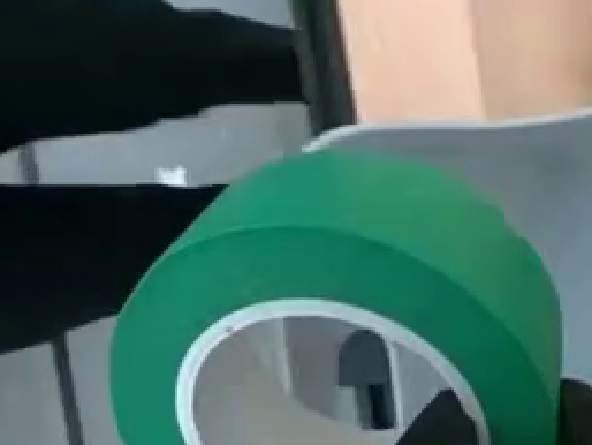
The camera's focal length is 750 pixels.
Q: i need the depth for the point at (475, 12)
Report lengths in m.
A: 0.208 m
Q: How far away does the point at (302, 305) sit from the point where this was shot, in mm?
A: 94 mm
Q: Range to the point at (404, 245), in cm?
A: 8.8 cm
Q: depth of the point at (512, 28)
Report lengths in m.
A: 0.200 m
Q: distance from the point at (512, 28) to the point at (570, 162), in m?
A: 0.040 m
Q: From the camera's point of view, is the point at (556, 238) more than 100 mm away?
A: Yes
